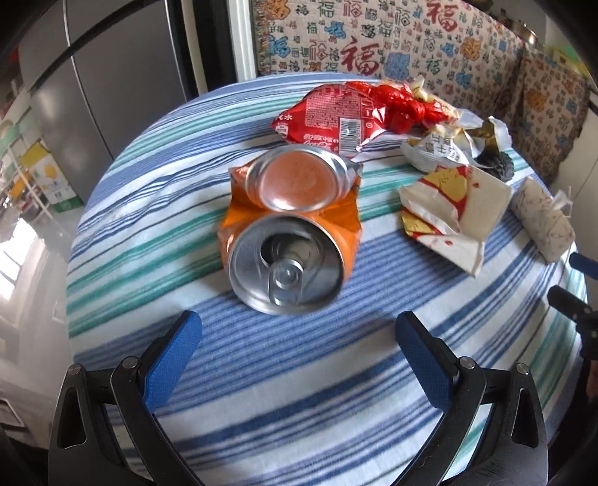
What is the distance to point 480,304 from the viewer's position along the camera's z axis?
0.370 feet

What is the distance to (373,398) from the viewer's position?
0.090m

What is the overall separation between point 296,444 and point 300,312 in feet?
0.222

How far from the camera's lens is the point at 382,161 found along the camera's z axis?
192 millimetres

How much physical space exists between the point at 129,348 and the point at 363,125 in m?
0.240

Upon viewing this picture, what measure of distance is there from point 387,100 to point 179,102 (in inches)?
25.07

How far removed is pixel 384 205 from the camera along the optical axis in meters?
0.161

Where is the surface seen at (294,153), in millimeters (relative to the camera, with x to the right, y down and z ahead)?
(-1, -46, 107)

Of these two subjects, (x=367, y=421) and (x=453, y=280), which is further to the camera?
(x=453, y=280)

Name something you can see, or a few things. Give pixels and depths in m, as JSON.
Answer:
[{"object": "flattened red can", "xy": [333, 116], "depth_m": 0.177}, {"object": "crushed orange can", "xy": [289, 239], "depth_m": 0.095}, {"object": "striped counter", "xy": [299, 374], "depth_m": 0.099}]

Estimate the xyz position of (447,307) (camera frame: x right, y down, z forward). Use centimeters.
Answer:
(9.1, 3.6, 11.4)

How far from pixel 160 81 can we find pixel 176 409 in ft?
2.545

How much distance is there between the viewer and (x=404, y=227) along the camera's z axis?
5.74 inches

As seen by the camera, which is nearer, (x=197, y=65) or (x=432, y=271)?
(x=432, y=271)

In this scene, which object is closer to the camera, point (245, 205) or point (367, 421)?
point (367, 421)

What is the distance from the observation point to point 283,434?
0.081m

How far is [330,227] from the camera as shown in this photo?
0.304 feet

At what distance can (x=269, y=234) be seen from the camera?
94mm
